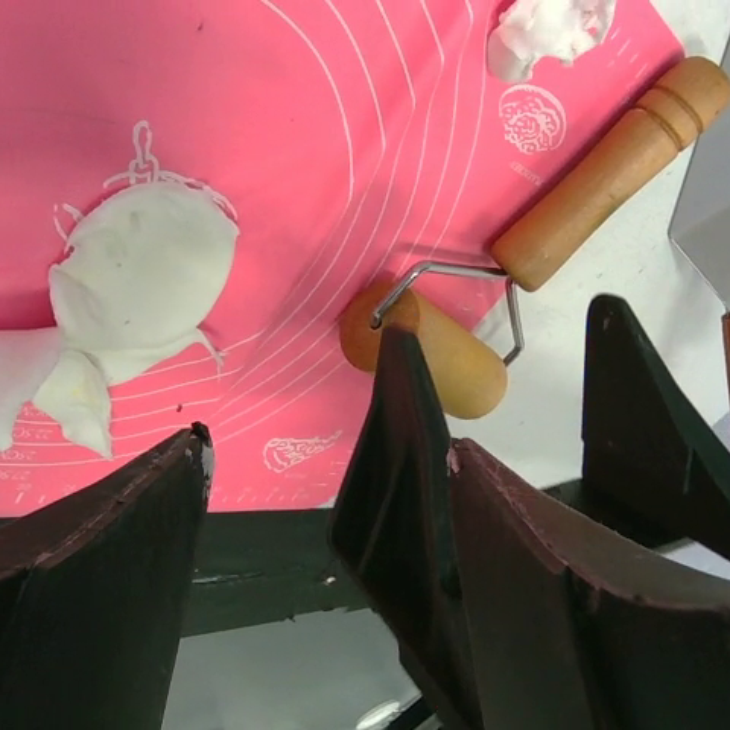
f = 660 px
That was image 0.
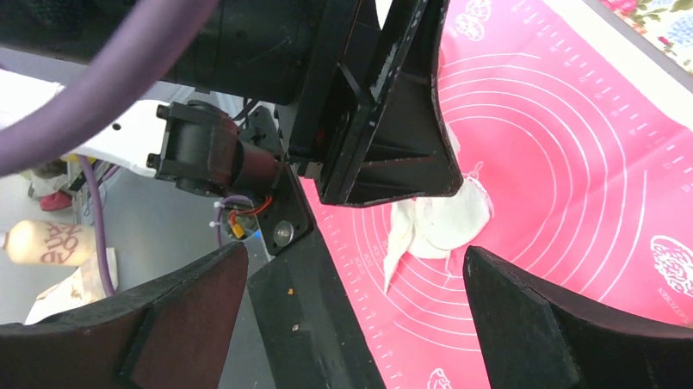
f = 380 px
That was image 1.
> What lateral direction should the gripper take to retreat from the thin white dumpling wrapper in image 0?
Right.
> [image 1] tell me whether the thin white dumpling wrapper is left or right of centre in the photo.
Right.
